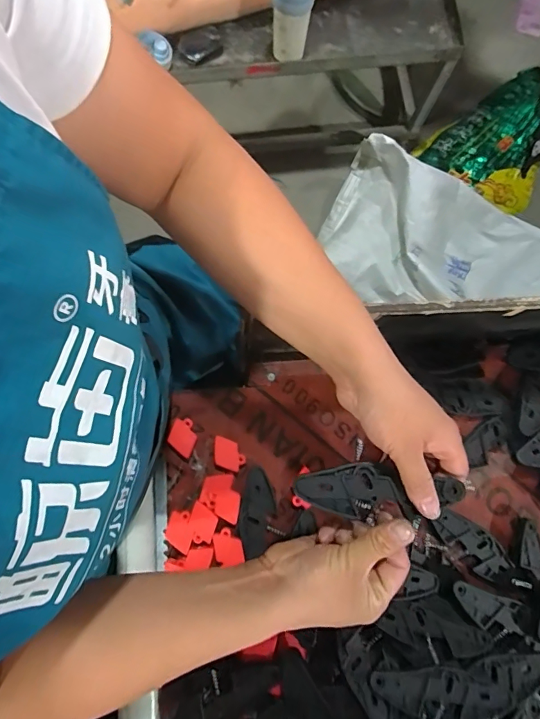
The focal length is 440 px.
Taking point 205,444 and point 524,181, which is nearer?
point 205,444

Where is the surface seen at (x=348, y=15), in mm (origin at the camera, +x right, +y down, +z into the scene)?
(184, -807, 1035)

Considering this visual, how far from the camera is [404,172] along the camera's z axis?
1.233m

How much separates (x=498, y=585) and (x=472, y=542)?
0.156ft

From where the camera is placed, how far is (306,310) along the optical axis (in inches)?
12.45

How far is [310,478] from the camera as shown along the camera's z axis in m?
0.345

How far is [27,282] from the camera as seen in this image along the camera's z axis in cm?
18.5

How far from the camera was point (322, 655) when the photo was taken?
45.8 centimetres

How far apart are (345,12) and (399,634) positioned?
1.247 m

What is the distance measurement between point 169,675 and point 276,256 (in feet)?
0.988

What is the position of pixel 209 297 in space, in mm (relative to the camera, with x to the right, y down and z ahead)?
(-72, -74, 520)

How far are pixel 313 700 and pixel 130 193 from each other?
1.581ft

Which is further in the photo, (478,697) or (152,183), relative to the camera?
(478,697)

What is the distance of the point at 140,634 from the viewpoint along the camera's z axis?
1.014ft

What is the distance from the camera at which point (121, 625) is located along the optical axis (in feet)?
1.027

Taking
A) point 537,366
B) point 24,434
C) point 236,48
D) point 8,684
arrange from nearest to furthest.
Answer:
point 24,434 → point 8,684 → point 537,366 → point 236,48

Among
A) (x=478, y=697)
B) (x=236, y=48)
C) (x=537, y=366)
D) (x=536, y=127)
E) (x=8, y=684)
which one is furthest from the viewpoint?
(x=536, y=127)

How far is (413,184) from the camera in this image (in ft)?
4.051

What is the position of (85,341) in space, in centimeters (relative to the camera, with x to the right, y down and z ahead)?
(-9.5, -0.9, 22.5)

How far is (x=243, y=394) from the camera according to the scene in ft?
1.675

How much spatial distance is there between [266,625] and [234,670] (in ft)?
0.610

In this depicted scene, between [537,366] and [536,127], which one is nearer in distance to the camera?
[537,366]

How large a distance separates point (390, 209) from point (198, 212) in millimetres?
1099
